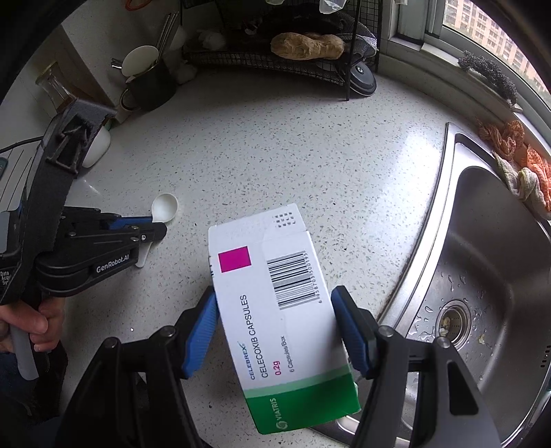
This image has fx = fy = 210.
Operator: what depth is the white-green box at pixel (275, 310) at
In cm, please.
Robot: 9.7 cm.
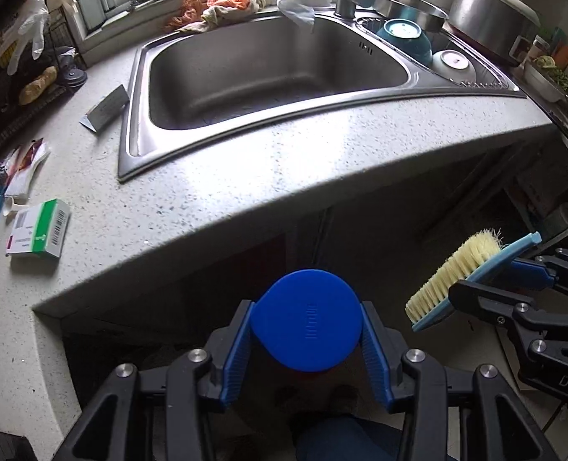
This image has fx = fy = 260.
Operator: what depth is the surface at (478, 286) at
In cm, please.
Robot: 10.1 cm.
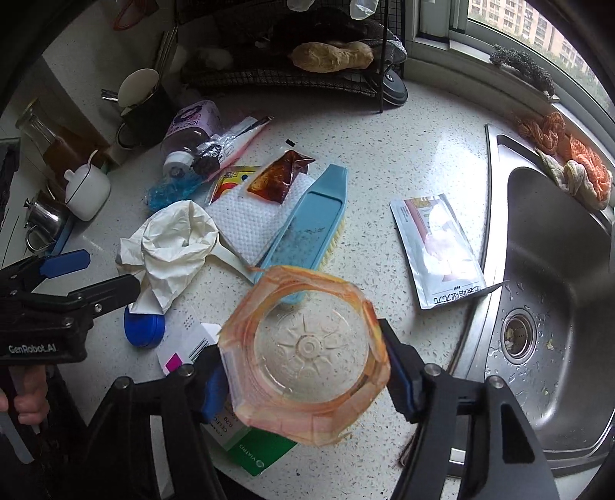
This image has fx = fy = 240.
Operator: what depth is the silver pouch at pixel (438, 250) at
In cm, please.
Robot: 16.6 cm.
